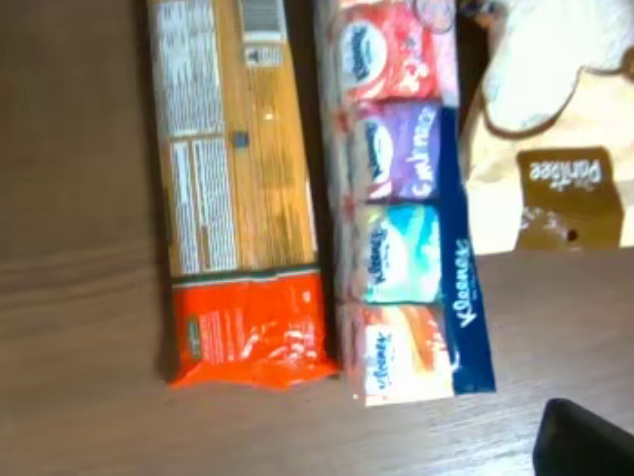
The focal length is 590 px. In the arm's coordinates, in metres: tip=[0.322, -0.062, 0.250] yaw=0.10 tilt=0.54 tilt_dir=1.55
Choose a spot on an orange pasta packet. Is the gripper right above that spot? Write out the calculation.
Orange pasta packet: pixel (245, 270)
Going straight down, the gripper lands at: (216, 321)
Gap right in the picture ≈ 0.016 m
Gap up in the picture ≈ 0.029 m
Picture right, in the arm's axes = (cos(yaw), sin(yaw)) = (cos(0.10), sin(0.10)) = (0.995, 0.100)
Picture up, in the arm's axes = (-sin(yaw), cos(yaw)) = (-0.100, 0.995)
Move = gap right × picture right + gap up × picture up = 0.016 × (0.995, 0.100) + 0.029 × (-0.100, 0.995) = (0.013, 0.030) m
Target = tip + move = (0.322, -0.062) + (0.013, 0.030) = (0.335, -0.032) m
Length of the move = √(0.013² + 0.030²) = 0.033 m
Lined up (within 0.02 m)? 0.033 ≥ 0.02, so no
